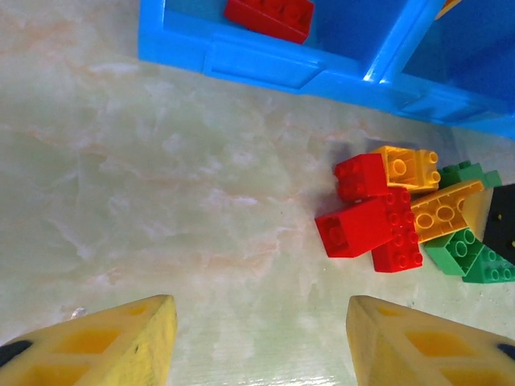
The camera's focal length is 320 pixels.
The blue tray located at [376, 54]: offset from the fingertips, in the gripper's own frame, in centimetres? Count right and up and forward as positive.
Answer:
7.1, 5.2, 15.0
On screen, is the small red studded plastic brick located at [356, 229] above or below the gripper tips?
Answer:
Above.
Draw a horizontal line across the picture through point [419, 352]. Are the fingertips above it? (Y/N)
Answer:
Y.
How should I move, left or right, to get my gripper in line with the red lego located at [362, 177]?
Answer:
right
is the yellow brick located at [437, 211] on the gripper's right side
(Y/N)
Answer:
Y.
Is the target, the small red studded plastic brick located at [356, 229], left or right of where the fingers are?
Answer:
right
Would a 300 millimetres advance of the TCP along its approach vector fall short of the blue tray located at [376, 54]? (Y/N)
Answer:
N.
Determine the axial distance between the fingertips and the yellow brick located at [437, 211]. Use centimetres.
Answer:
15.0
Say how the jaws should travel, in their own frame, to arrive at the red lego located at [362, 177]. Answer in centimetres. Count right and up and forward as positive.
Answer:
7.2, -2.9, 13.7
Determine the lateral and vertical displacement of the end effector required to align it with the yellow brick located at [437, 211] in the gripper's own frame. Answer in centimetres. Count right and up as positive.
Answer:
14.2, -6.5
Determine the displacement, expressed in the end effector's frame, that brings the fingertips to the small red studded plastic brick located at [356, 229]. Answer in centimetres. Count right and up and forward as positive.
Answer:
6.5, -5.5, 10.9
